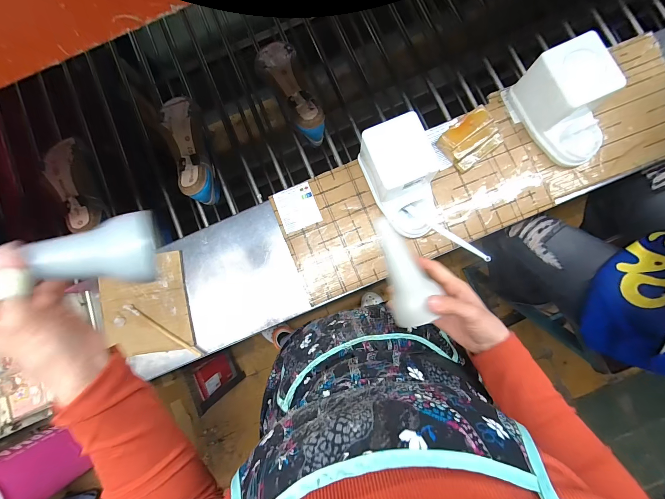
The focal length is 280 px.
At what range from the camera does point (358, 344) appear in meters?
0.375

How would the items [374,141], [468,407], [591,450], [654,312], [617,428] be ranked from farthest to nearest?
1. [617,428]
2. [654,312]
3. [374,141]
4. [591,450]
5. [468,407]

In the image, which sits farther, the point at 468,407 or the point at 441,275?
the point at 441,275

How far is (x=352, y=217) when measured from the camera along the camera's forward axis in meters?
0.554

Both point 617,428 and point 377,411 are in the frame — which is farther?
point 617,428

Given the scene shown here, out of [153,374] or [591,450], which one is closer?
[591,450]

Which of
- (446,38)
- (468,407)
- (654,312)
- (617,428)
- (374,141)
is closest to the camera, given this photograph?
(468,407)

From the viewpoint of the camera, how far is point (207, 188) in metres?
0.595

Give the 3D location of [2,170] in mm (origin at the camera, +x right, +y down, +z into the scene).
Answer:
(-816, -195, 700)

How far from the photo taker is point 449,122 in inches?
22.33

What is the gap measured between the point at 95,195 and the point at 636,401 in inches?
82.99

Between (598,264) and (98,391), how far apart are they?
87.2cm

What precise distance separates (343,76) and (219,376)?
124.5 cm

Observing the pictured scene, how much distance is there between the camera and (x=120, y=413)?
25.8 centimetres

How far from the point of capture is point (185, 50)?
92.4cm

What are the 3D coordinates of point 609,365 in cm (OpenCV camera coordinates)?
(69.7, 29.2, 71.4)

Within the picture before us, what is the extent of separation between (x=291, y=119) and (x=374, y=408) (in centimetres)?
55.6

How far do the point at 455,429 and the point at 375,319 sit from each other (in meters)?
0.231

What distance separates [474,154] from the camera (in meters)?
0.533

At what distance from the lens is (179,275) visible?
1.862 ft

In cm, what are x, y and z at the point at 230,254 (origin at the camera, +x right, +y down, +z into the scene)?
(-20.6, 0.9, 57.3)

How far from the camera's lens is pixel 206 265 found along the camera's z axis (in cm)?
57.4

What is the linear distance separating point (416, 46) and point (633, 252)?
89.7cm
